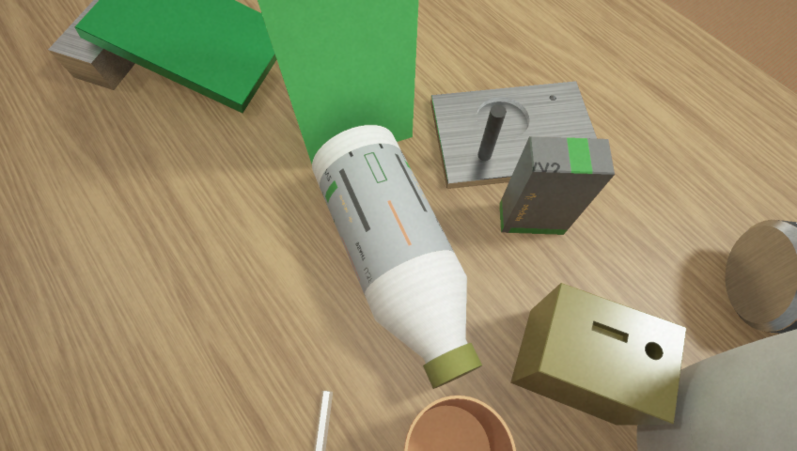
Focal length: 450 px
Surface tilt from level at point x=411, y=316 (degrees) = 41
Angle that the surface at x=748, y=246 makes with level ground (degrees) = 90
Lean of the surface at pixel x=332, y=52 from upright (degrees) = 0
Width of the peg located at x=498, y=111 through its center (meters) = 0.010
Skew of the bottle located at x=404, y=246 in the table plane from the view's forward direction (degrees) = 24
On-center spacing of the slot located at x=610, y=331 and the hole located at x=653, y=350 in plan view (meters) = 0.022
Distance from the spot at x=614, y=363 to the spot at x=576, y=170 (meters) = 0.099
